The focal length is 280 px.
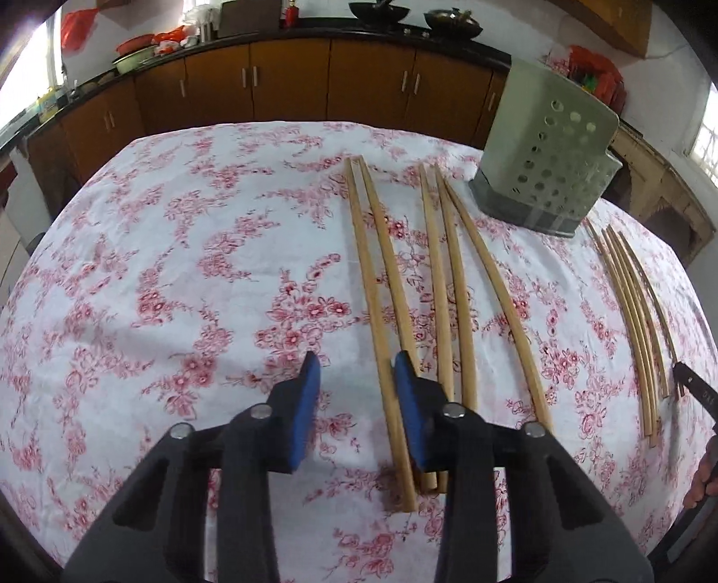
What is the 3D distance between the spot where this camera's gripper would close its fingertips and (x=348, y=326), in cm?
2.1

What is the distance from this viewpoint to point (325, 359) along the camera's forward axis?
0.429ft

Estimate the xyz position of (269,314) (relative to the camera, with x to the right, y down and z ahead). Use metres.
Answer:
(-0.047, 0.011, 0.141)

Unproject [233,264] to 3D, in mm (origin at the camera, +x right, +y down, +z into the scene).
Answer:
(-78, -18, 158)

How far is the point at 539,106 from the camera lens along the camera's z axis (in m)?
0.131

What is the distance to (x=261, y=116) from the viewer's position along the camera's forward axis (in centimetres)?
113.1

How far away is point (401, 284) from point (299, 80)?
1.316 meters

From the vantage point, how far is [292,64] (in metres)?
0.911

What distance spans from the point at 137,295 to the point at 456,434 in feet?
0.613

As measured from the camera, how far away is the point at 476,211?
0.720 feet

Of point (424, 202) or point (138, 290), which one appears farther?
point (424, 202)

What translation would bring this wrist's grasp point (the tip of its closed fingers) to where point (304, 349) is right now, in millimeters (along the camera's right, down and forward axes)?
(-27, -7, 2)

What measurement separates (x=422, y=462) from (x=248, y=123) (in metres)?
0.390

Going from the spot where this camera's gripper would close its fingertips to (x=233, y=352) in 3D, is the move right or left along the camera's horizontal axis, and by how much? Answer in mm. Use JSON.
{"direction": "left", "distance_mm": 62}

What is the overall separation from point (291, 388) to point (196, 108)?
5.324 ft

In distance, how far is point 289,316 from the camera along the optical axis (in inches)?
5.60

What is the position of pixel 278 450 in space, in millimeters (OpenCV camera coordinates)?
(-22, 45, 66)

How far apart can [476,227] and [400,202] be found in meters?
0.067

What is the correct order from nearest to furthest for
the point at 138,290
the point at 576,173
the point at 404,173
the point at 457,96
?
1. the point at 138,290
2. the point at 576,173
3. the point at 404,173
4. the point at 457,96

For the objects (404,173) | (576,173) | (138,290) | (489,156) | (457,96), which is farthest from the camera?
(457,96)

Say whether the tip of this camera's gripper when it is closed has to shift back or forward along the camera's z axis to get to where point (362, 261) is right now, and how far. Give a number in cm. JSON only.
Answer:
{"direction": "forward", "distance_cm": 3.9}

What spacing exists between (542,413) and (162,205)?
0.317 metres

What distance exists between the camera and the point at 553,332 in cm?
15.3

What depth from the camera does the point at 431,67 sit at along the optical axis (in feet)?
2.951

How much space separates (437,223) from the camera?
203 millimetres

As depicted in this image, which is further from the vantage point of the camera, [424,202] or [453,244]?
[424,202]

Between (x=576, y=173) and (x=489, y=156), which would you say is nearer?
(x=576, y=173)
